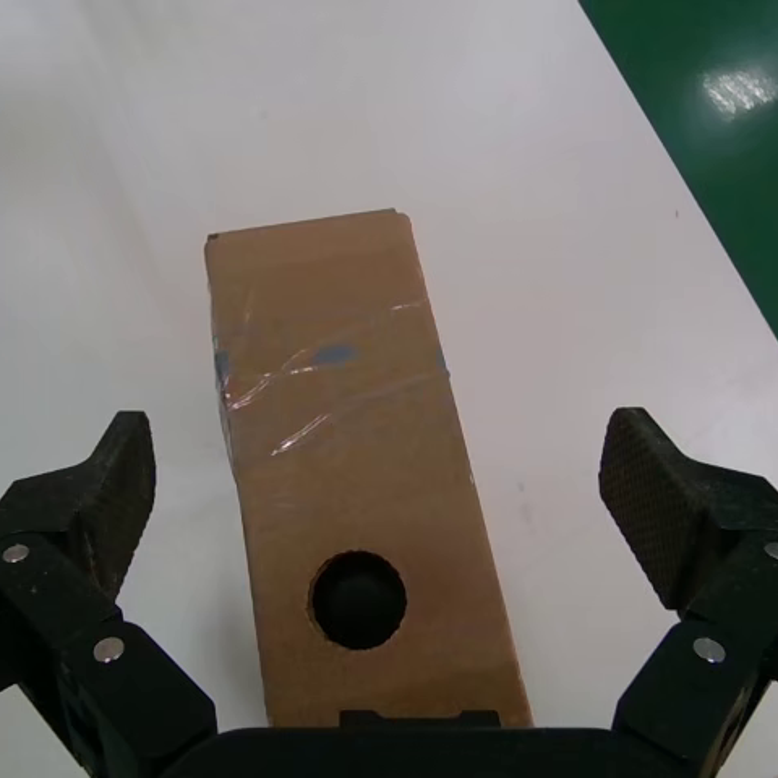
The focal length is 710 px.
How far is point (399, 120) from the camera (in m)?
0.488
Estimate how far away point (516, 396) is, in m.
0.424
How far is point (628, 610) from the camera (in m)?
0.381
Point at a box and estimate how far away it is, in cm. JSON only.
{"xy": [357, 470], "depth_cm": 15.4}
